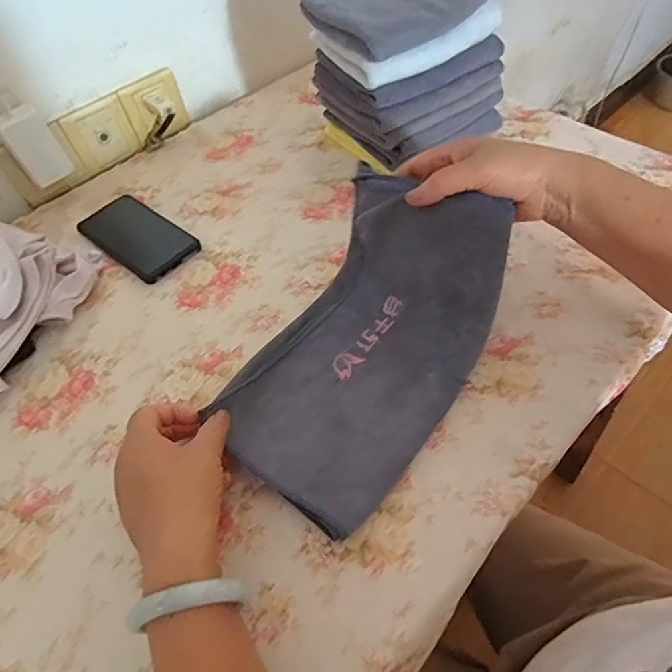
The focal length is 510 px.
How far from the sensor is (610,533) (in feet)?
3.56

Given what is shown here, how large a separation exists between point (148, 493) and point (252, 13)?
72.2cm

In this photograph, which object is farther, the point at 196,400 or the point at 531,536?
the point at 531,536

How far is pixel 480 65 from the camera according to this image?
59.8cm

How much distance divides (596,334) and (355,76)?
0.38 m

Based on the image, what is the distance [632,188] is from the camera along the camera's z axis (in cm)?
37.3

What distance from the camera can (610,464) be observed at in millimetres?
1117

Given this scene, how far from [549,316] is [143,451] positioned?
14.97 inches

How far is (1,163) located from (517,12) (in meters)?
1.44

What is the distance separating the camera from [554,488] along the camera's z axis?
3.711 ft

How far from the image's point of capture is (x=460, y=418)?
43.9 centimetres

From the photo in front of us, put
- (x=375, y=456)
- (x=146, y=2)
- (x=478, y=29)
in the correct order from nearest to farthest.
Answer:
(x=375, y=456) → (x=478, y=29) → (x=146, y=2)

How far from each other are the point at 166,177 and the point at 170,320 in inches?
10.43

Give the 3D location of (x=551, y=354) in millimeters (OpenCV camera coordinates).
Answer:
(203, 17, 465)

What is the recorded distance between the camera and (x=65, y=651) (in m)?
0.38

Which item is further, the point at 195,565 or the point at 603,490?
the point at 603,490

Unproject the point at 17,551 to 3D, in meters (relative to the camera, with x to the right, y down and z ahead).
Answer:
(-0.248, 0.169, 0.420)

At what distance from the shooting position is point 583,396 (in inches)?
17.14

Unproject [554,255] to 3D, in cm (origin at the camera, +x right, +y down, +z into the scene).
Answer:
(23.6, -8.6, 53.4)

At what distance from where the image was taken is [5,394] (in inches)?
20.27

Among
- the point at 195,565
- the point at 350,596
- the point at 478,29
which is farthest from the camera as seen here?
the point at 478,29

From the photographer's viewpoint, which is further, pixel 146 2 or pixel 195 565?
pixel 146 2

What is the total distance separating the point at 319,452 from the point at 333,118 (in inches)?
18.20
